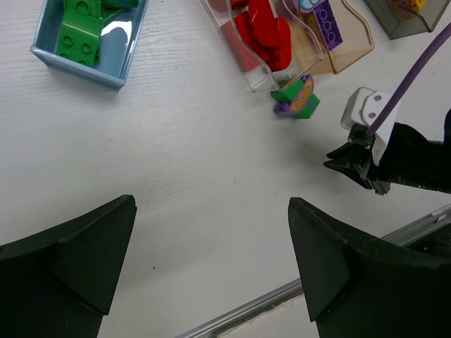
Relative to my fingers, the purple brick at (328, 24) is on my right.
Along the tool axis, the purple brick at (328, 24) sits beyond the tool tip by 32.4 cm.
